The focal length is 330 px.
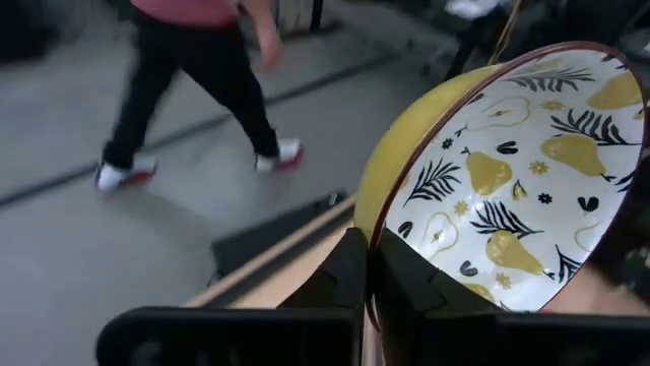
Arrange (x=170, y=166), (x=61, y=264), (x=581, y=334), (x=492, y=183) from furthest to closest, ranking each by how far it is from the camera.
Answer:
1. (x=170, y=166)
2. (x=61, y=264)
3. (x=492, y=183)
4. (x=581, y=334)

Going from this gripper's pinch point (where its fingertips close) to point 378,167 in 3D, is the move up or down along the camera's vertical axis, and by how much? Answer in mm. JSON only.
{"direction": "up", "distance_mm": 25}

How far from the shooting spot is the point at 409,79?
264.4 centimetres

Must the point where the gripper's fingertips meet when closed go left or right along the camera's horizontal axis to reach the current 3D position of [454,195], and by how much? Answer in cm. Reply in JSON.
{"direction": "right", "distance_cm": 4.7}

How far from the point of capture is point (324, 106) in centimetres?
217.6

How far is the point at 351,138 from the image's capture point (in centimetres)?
203.1

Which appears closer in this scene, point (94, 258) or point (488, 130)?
point (488, 130)

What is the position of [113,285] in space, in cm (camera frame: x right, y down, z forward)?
(-79.5, 36.6, 120.4)

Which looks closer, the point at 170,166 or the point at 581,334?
the point at 581,334

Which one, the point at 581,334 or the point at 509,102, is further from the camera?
the point at 509,102

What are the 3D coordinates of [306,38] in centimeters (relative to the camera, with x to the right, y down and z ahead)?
(-18.0, -124.2, 274.1)

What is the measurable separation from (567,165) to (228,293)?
0.427 metres

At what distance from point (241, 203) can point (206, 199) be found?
15.7 centimetres

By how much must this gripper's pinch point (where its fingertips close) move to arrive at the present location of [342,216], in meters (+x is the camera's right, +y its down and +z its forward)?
(0.016, 0.032, 0.457)

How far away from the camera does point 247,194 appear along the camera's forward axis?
1583 millimetres

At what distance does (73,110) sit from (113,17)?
3.258 feet

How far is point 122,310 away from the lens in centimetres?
115.7

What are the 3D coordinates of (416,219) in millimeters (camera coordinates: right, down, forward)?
(38, 14, 141)

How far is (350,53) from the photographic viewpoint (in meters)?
2.729

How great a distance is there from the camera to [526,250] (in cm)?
14.8

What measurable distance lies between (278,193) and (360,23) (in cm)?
225.6

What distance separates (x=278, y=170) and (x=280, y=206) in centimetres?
23.3

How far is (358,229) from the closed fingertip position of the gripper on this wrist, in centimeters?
0.9

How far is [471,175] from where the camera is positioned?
0.478 ft

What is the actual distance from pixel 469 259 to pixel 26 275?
1560 millimetres

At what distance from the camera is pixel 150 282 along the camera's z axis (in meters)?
1.238

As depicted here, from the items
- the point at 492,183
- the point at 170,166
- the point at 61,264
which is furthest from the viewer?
the point at 170,166
